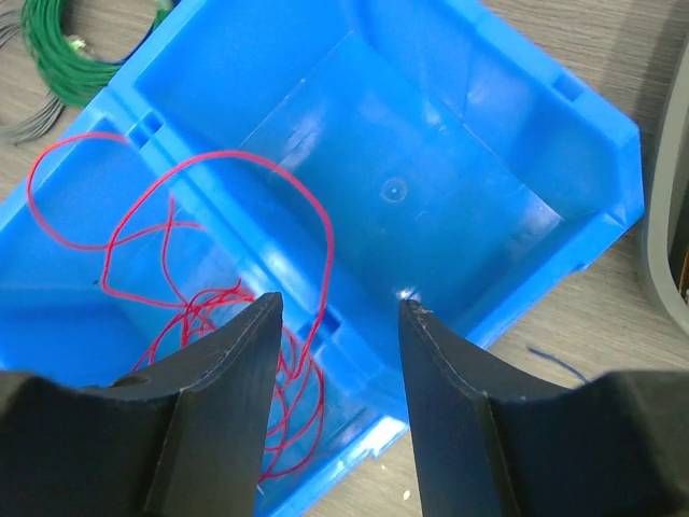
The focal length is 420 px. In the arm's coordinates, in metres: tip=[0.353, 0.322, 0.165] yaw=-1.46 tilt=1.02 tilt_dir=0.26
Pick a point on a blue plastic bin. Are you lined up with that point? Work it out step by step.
Blue plastic bin: at (475, 177)
Spot straight below the gripper: (384, 311)
Error right in the image: about 0.058 m
Error up in the image: about 0.090 m
Image right, in the arm's axes = (cos(yaw), sin(yaw)) = (cos(-1.46), sin(-1.46)) = (0.111, -0.994)
Image up, in the arm's axes = (-sin(yaw), cos(yaw)) = (0.994, 0.111)
Move = error right * image right + error up * image up = 0.058 * (0.111, -0.994) + 0.090 * (0.994, 0.111) = (0.096, -0.048) m
Goal = tip + move = (0.353, 0.322) + (0.096, -0.048) = (0.449, 0.274) m
Length of the move = sqrt(0.096^2 + (-0.048)^2) = 0.107 m
Lined up (within 0.02 m)? 0.107 >= 0.02, so no
